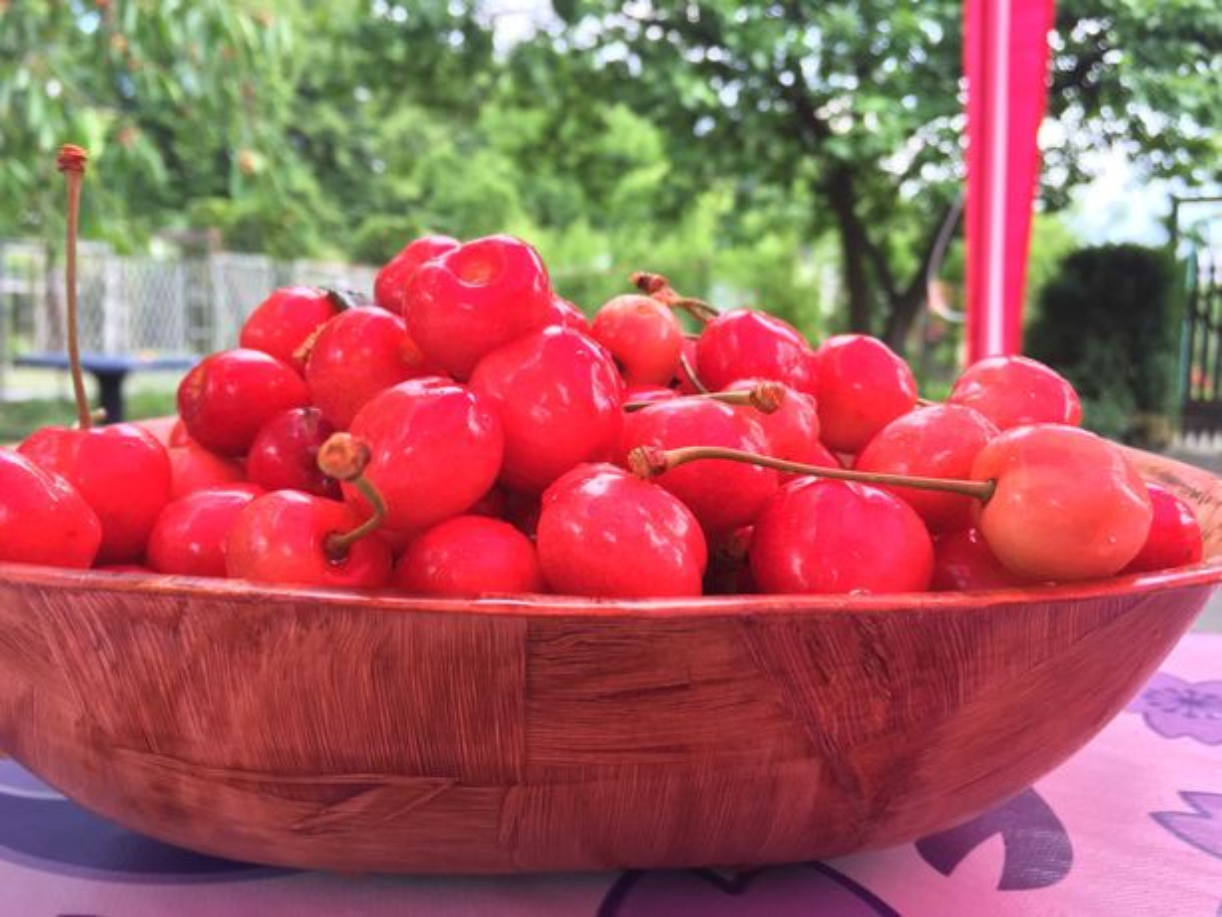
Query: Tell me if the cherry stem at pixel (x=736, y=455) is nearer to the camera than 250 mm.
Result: Yep.
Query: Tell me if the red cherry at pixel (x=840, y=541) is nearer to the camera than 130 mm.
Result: Nope.
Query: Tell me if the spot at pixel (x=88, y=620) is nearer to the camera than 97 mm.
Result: Nope.
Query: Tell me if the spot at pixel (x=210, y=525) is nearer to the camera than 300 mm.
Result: Yep.
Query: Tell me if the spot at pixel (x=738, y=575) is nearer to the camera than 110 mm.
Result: Nope.
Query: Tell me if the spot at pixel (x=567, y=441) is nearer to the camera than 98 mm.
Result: Nope.
